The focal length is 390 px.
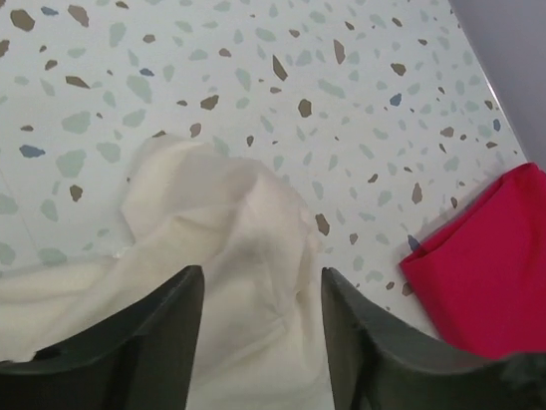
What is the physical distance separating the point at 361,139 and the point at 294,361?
22.0 cm

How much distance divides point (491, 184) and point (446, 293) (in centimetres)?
16.7

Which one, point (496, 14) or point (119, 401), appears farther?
point (496, 14)

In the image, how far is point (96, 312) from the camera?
0.882 ft

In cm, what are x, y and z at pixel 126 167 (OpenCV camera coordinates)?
(-11.5, -3.0, 30.7)

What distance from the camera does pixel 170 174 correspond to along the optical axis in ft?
1.040

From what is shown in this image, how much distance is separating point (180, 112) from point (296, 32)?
0.148 meters

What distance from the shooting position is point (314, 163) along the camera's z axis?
14.33 inches

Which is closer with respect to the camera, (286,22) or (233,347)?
(233,347)

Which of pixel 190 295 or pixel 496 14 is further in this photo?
pixel 496 14

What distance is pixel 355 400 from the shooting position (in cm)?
8.2

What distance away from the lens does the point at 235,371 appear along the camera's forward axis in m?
0.283

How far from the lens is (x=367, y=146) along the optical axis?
1.273ft

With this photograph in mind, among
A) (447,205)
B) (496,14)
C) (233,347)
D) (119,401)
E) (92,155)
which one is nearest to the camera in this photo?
(119,401)

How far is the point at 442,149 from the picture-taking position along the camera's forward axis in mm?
421

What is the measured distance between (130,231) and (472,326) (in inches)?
12.16

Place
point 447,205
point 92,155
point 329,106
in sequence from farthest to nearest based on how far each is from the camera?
point 447,205
point 329,106
point 92,155

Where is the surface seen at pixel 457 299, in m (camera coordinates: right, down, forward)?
(0.167, 0.086, 0.345)

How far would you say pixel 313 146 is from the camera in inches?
14.45

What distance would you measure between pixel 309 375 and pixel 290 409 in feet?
0.133

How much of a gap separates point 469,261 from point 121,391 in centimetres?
36.1

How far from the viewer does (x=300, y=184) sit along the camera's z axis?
355mm

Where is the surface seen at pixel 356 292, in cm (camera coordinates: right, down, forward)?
(2.5, 2.6, 11.5)
